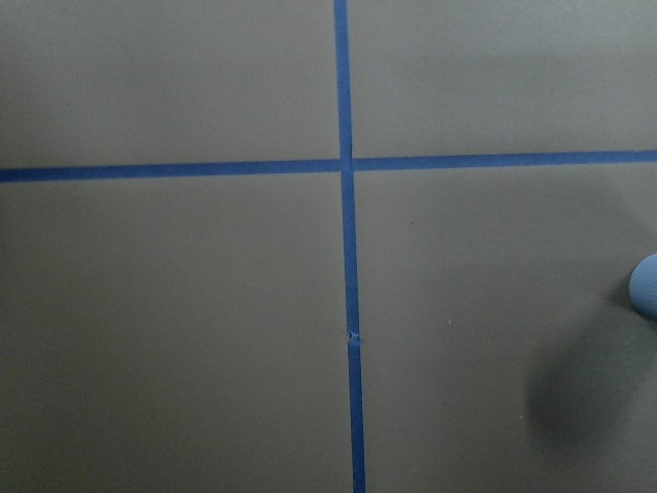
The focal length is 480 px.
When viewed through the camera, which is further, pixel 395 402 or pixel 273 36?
pixel 395 402

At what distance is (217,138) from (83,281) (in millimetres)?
141

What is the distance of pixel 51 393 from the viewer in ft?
1.15

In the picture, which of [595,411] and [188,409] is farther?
[595,411]

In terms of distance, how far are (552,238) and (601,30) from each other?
16.1 centimetres

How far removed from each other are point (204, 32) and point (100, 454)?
0.32 m

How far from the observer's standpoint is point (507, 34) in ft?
1.18

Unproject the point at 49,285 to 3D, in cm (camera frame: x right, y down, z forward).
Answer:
(-20.0, 2.8, 34.5)

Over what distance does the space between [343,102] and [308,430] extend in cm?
24.7

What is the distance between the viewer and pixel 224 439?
0.36 metres

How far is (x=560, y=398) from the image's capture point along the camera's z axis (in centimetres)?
38.0

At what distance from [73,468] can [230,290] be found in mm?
176

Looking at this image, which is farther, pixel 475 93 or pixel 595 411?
pixel 595 411

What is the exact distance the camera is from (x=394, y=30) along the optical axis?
1.154 ft

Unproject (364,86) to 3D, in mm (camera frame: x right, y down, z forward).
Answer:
(27, -117, 353)

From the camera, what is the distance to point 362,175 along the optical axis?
0.36 meters

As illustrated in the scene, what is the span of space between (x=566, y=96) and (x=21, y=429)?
18.64 inches

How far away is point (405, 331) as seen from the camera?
0.37 meters

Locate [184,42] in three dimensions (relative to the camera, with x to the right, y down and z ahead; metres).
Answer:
(-0.102, -0.144, 0.342)

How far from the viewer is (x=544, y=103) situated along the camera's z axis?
1.193 feet

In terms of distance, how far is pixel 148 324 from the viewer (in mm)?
352
